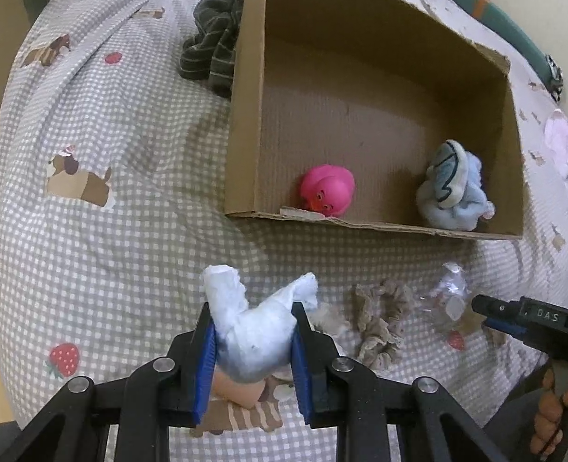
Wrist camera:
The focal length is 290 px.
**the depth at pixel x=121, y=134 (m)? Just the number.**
0.207

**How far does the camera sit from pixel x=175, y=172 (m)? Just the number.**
0.214

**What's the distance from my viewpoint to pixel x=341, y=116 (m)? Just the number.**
0.256

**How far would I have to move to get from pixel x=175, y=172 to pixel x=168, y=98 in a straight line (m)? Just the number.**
0.088

